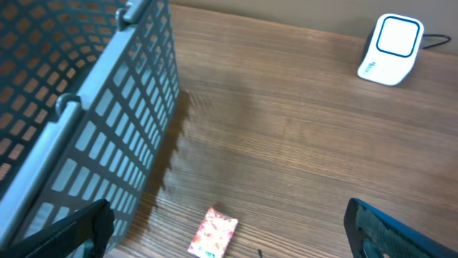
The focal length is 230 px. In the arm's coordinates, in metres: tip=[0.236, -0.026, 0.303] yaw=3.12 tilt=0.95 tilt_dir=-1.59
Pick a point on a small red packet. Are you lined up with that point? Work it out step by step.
Small red packet: pixel (213, 233)
Spot straight below the gripper: (228, 242)
Gap right in the image ≈ -0.023 m
Gap up in the image ≈ 0.012 m
Image right, in the arm's axes = (cos(yaw), sin(yaw)) = (cos(3.12), sin(3.12)) = (-1.000, 0.022)
Image up, in the arm's axes = (-sin(yaw), cos(yaw)) = (-0.022, -1.000)
Move = gap right · image right + gap up · image up = -0.023 · (-1.000, 0.022) + 0.012 · (-0.022, -1.000) = (0.023, -0.013) m
Goal = tip + move = (0.236, -0.026) + (0.023, -0.013) = (0.259, -0.039) m
Distance to move = √(0.023² + (-0.013)²) = 0.026 m
Lined up (within 0.02 m)? 0.026 ≥ 0.02, so no
